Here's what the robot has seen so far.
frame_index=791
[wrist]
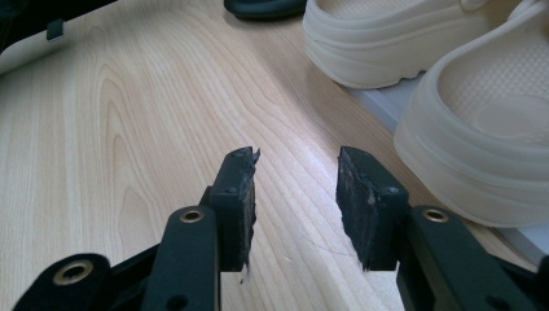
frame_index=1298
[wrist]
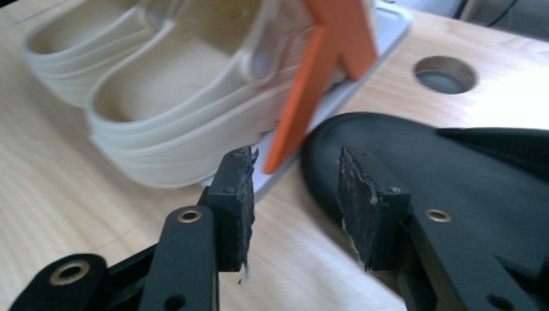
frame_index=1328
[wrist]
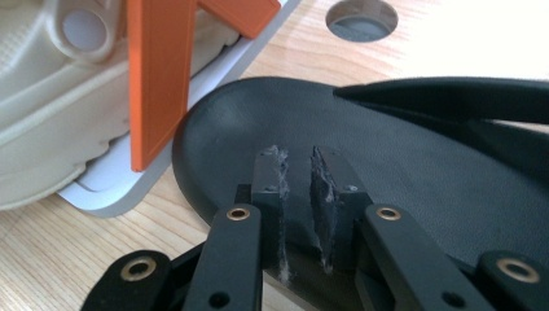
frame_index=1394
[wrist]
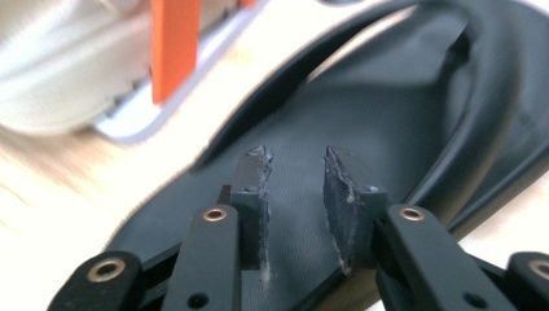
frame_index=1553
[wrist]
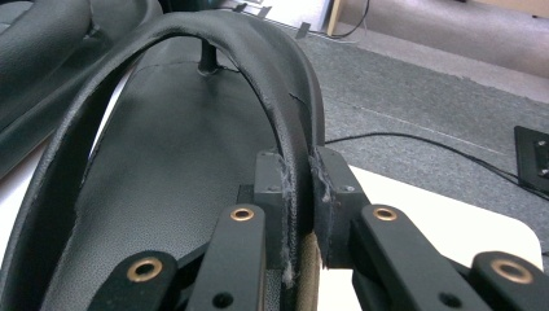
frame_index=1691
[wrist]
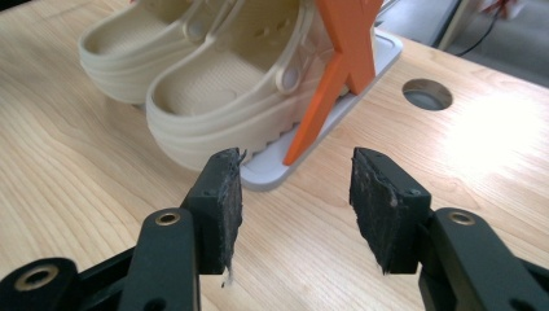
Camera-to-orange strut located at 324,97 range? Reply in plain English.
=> The depth is 20.4 centimetres.
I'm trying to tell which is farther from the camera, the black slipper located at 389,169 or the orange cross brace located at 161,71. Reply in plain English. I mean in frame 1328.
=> The orange cross brace is further away.
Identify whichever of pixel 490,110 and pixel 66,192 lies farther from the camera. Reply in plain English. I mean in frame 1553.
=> Pixel 490,110 sits farther back.
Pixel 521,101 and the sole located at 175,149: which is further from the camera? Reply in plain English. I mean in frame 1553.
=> Pixel 521,101 is further.
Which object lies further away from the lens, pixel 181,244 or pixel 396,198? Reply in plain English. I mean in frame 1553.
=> Probably pixel 396,198.
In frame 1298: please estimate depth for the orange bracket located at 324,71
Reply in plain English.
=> The depth is 16.8 centimetres.
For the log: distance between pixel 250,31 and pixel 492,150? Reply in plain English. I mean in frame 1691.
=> About 24.2 centimetres apart.
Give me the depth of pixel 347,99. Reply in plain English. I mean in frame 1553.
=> About 125.7 centimetres from the camera.
